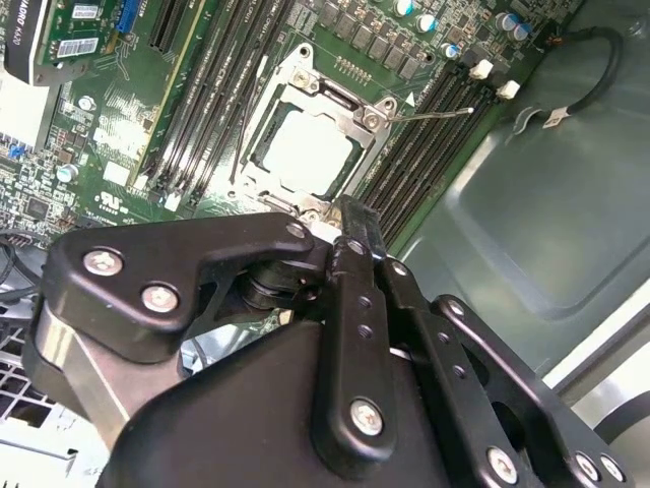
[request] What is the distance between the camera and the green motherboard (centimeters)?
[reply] 22.7 centimetres
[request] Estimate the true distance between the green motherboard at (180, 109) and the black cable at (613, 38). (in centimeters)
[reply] 21.9 centimetres
